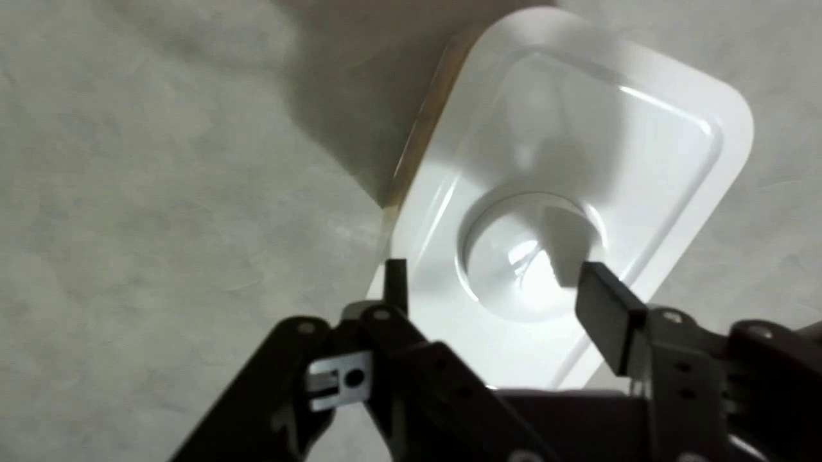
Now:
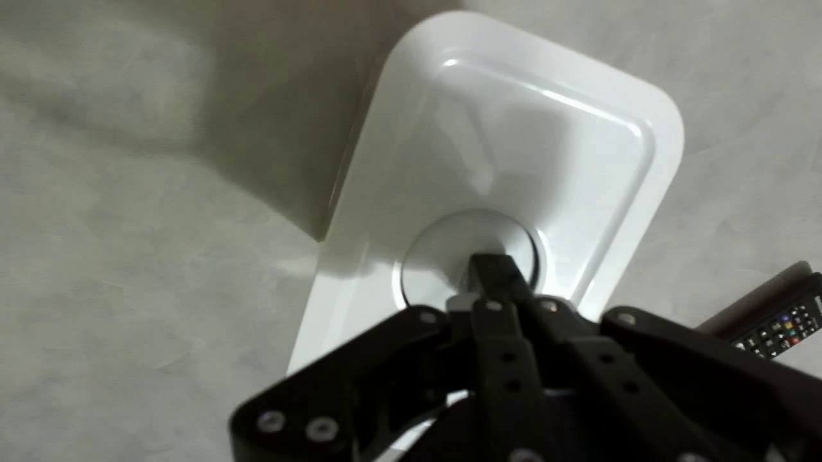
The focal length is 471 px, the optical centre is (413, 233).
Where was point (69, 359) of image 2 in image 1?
[154, 267]
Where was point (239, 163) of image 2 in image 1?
[341, 116]
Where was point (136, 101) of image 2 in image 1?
[260, 41]
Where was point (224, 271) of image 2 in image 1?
[306, 214]
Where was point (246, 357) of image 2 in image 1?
[309, 295]
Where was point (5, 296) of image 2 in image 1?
[111, 200]
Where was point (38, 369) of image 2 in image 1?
[126, 271]
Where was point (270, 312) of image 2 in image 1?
[339, 259]
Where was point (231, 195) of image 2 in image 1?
[327, 144]
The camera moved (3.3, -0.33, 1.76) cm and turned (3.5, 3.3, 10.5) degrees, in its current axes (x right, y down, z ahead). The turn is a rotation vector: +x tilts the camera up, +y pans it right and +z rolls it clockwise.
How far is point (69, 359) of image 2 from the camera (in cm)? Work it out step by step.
In image 1: (154, 267)
Lens distortion: small
Without the rotation = (154, 267) rotated by (-3.5, -3.3, -10.5) degrees = (129, 349)
Shift in x = 129 - 69 = 60 px
Pixels from centre = 129 - 413 = -284 px
Depth = (focal length * move right - pixels from centre * move ahead) / shift = (471 * 3.3 - (-284) * 1.76) / 60 = (1554.3 - (-499.84)) / 60 = 2054.14 / 60 = 34.2 cm
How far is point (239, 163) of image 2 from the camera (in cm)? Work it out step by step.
In image 1: (341, 116)
Lens distortion: small
Without the rotation = (341, 116) rotated by (-3.5, -3.3, -10.5) degrees = (297, 162)
Shift in x = 297 - 239 = 58 px
Pixels from centre = 297 - 413 = -116 px
Depth = (focal length * move right - pixels from centre * move ahead) / shift = (471 * 3.3 - (-116) * 1.76) / 58 = (1554.3 - (-204.16)) / 58 = 1758.46 / 58 = 30.3 cm
